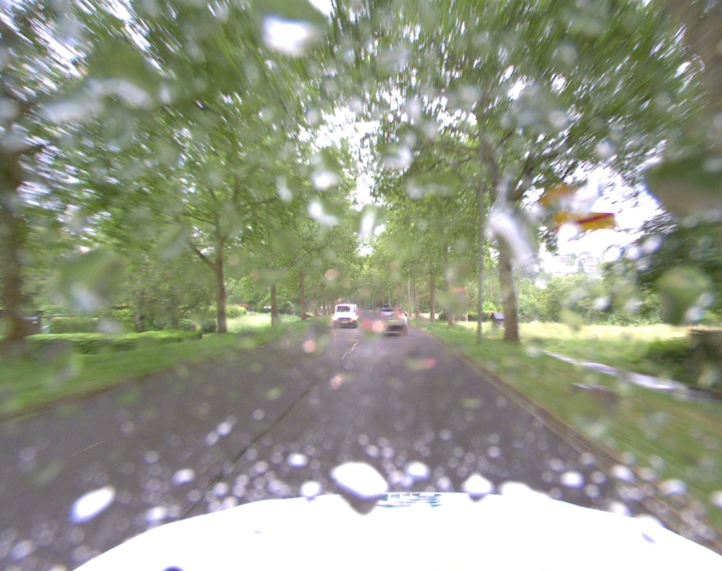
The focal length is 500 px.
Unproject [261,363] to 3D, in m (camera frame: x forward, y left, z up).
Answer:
(14.39, 2.75, -2.18)

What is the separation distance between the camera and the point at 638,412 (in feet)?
19.9

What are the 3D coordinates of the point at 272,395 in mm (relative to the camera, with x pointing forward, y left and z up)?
(8951, 1517, -1921)

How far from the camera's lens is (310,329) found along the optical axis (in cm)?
3476

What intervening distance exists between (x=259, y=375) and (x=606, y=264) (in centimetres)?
1556

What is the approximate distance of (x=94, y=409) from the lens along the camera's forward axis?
8081mm

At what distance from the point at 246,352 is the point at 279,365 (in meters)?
5.47

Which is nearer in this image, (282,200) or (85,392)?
(85,392)

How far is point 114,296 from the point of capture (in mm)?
35255

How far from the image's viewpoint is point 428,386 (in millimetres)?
9542

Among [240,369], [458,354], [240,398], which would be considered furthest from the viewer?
[458,354]

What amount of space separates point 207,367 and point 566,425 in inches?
380

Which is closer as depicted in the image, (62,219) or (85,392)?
(85,392)

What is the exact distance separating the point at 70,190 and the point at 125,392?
12.2m

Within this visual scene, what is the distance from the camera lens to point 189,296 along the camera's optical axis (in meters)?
39.2

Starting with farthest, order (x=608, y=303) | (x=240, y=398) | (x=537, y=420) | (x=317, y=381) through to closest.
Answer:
(x=608, y=303), (x=317, y=381), (x=240, y=398), (x=537, y=420)

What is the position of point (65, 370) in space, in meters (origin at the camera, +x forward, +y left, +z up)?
(11.35, 6.34, -1.83)

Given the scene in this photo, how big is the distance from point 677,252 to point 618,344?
15083mm

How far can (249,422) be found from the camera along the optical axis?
22.2 ft

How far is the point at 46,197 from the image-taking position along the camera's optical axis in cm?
1785

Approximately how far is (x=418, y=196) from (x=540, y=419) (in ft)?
67.9

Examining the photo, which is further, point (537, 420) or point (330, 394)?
point (330, 394)

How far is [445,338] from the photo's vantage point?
72.2ft
